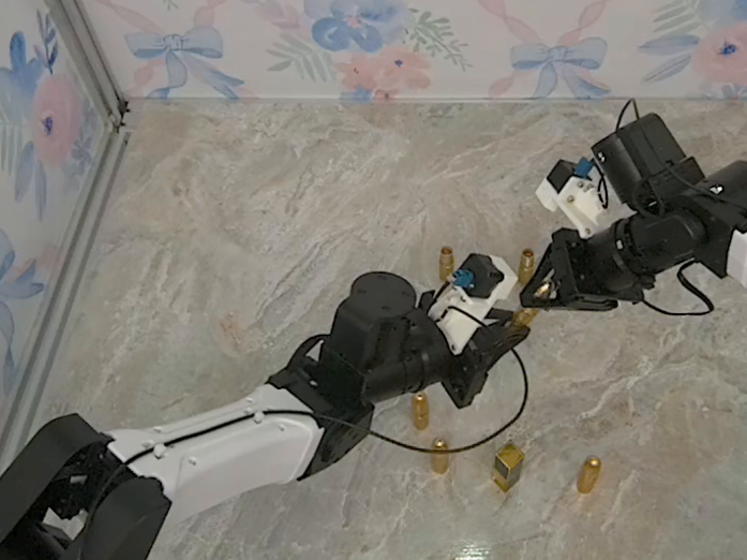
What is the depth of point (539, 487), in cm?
87.3
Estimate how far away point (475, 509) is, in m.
0.86
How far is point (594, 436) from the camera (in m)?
0.91
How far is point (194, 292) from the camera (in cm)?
102.9
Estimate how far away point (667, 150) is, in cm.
67.2
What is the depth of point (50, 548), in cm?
46.9
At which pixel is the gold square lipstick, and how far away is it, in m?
(508, 462), 0.825 m
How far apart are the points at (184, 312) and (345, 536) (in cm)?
34.8
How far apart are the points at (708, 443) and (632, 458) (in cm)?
9.1
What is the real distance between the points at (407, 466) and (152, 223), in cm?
48.9
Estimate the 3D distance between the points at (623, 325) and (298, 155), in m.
0.52
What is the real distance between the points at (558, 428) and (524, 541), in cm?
13.1
